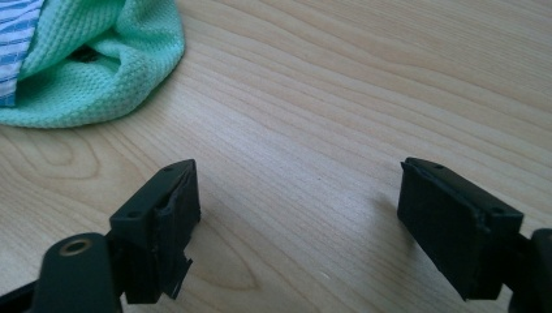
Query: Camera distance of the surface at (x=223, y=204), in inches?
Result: 4.1
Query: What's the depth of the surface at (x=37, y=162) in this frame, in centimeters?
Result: 11.4
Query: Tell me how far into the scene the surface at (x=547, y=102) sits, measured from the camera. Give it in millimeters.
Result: 130
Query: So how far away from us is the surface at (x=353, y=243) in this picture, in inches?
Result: 3.9
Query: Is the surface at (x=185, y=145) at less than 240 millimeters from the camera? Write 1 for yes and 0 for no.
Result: 1
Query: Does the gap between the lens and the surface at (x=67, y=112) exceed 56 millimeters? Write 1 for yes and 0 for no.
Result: 1
